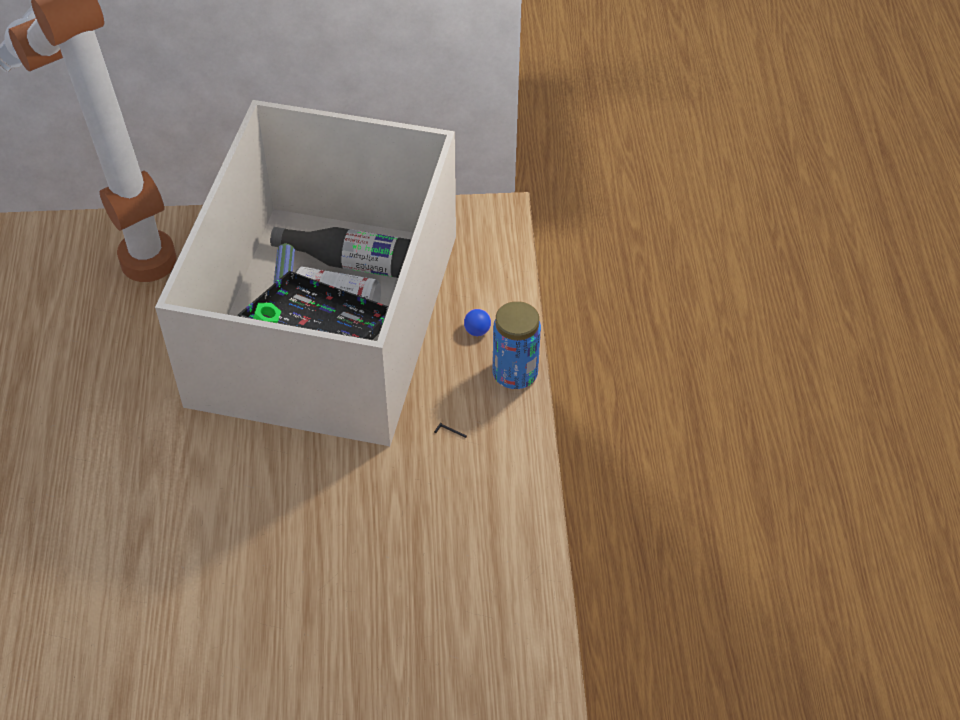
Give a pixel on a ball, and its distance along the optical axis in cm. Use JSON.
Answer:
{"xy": [477, 322], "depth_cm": 201.6}

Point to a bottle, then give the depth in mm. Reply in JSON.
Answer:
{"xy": [348, 248], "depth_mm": 2074}

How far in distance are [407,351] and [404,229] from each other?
303mm

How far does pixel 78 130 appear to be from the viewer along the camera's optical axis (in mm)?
2516

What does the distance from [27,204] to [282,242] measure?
0.794 m

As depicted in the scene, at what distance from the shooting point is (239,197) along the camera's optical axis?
6.629 ft

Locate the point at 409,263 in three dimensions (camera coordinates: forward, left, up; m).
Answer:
(1.839, 0.093, 0.127)

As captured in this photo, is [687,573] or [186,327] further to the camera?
[687,573]

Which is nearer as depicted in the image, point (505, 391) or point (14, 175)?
point (505, 391)

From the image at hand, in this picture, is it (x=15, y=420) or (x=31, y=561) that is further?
(x=15, y=420)

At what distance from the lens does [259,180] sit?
6.887 feet

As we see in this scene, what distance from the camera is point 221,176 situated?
193.5cm

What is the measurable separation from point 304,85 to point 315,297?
24.52 inches

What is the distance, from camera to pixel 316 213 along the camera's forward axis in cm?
218.1

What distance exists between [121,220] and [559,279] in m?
1.460

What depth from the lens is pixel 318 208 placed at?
2.171 metres

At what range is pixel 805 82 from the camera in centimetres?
369.8

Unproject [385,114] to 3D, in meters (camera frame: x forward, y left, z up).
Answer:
(2.528, 0.170, 0.443)

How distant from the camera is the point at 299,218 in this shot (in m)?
2.184
